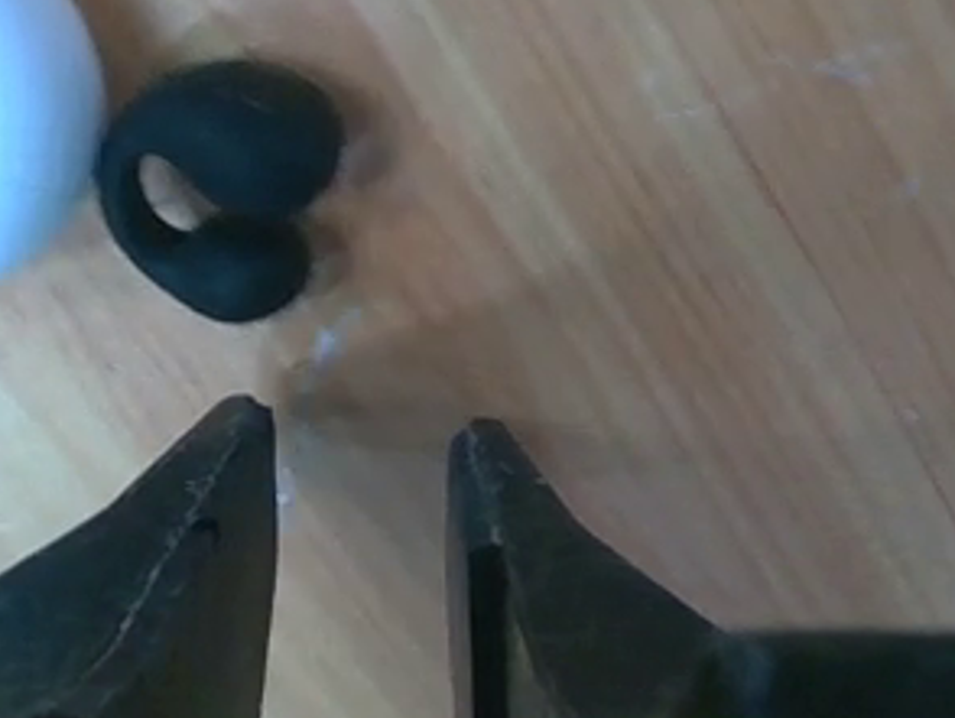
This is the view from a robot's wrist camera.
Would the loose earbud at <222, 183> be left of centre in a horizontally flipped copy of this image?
No.
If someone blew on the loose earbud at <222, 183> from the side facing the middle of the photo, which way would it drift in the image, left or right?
Left.
